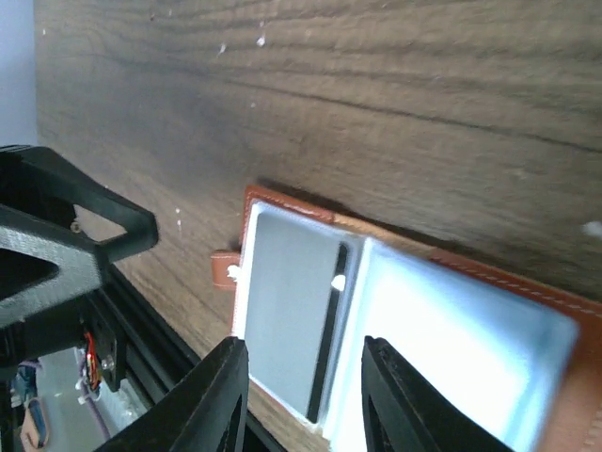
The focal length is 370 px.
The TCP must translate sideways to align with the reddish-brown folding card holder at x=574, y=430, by 7.2 centimetres right.
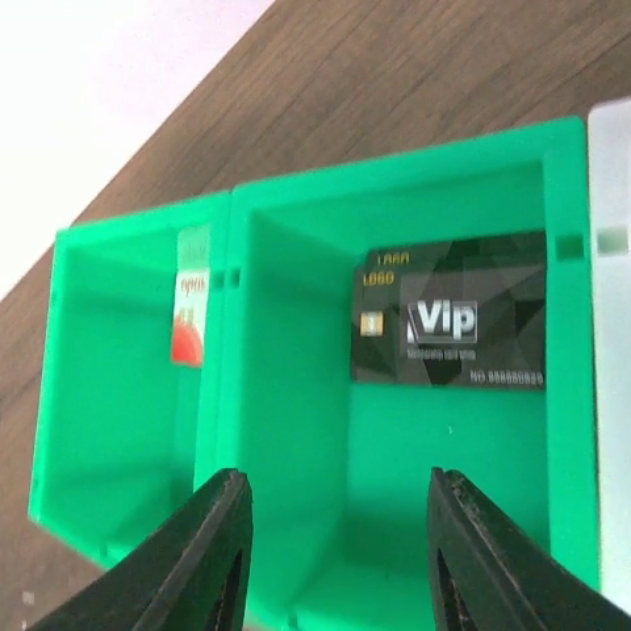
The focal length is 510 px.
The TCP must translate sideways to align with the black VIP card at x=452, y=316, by 4.7 centimetres right.
